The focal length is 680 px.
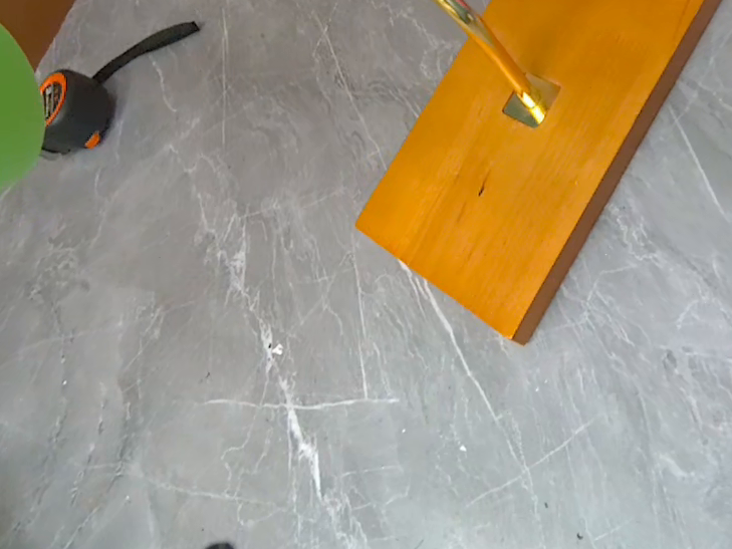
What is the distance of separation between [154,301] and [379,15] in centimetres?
23.5

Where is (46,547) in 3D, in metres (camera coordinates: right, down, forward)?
(-0.186, 0.154, 0.502)

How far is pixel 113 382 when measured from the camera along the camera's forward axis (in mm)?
508

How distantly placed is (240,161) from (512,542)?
0.30 m

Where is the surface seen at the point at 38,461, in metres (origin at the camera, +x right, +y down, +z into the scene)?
(-0.204, 0.111, 0.531)

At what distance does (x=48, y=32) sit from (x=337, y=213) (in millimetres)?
452

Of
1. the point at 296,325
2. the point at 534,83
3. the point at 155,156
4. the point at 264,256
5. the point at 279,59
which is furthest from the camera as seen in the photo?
the point at 155,156

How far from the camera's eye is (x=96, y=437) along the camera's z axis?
0.50m

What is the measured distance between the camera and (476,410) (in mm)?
347

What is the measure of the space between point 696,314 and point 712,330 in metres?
0.01

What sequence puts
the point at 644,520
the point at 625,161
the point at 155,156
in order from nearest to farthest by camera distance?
the point at 644,520
the point at 625,161
the point at 155,156

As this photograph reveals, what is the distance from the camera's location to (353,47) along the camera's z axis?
463 millimetres

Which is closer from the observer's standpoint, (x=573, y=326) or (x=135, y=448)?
(x=573, y=326)

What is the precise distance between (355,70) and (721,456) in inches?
12.42

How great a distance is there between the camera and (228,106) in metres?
0.52

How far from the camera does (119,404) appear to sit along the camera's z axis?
499mm

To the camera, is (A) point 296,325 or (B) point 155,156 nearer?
(A) point 296,325

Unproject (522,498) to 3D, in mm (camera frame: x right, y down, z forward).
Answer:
(76, 98, 323)

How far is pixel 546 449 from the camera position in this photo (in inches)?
12.63

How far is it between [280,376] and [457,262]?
0.441 feet

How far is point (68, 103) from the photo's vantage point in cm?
56.9

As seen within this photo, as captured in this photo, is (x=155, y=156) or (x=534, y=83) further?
(x=155, y=156)

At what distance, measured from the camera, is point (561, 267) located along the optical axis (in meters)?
0.32
